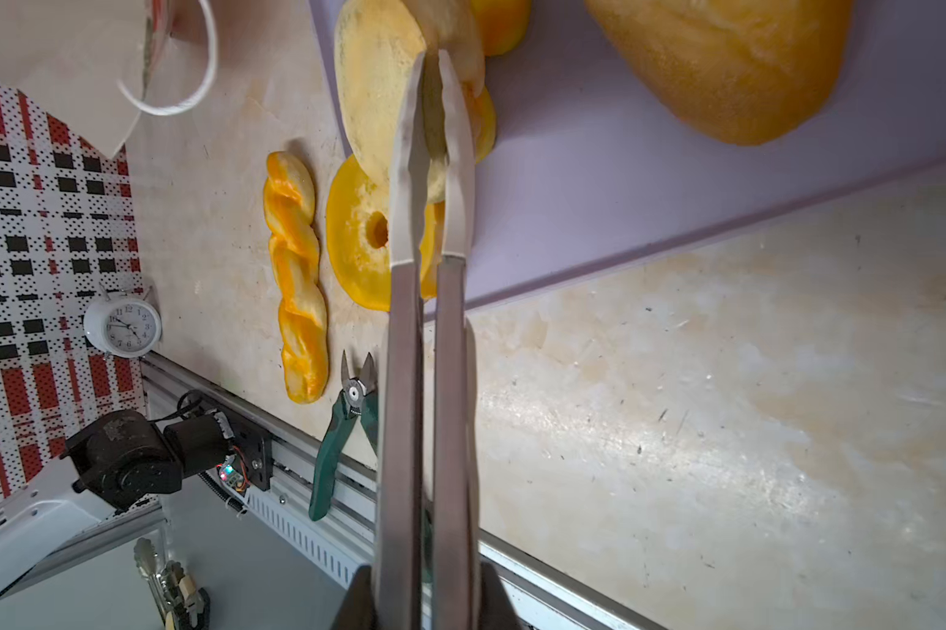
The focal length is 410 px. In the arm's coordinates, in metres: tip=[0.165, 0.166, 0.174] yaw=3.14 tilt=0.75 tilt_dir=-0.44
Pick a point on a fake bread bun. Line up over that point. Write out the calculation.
Fake bread bun: at (372, 95)
Spot straight below the gripper: (611, 414)
Gap right in the image ≈ -0.066 m
Gap up in the image ≈ 0.132 m
Image right, in the arm's axes = (cos(yaw), sin(yaw)) = (cos(3.14), sin(3.14)) = (-1.000, 0.002)
Image up, in the arm's axes = (-sin(yaw), cos(yaw)) = (-0.002, -1.000)
Move = gap right * image right + gap up * image up = -0.066 * (-1.000, 0.002) + 0.132 * (-0.002, -1.000) = (0.066, -0.132) m
Goal = tip + move = (0.165, 0.166) + (0.066, -0.132) = (0.231, 0.034) m
Distance to move = sqrt(0.066^2 + (-0.132)^2) = 0.148 m
Lined up before the move (within 0.02 m)? 0.148 >= 0.02, so no
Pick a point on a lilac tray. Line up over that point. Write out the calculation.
Lilac tray: at (647, 190)
Spot straight below the gripper: (611, 414)
Gap right in the image ≈ 0.010 m
Gap up in the image ≈ 0.105 m
Image right, in the arm's axes = (cos(yaw), sin(yaw)) = (cos(3.14), sin(3.14)) = (-1.000, 0.002)
Image up, in the arm's axes = (-sin(yaw), cos(yaw)) = (-0.002, -1.000)
Move = gap right * image right + gap up * image up = 0.010 * (-1.000, 0.002) + 0.105 * (-0.002, -1.000) = (-0.010, -0.105) m
Goal = tip + move = (0.165, 0.166) + (-0.010, -0.105) = (0.155, 0.061) m
Distance to move = sqrt((-0.010)^2 + (-0.105)^2) = 0.105 m
Lined up before the move (within 0.02 m)? 0.105 >= 0.02, so no
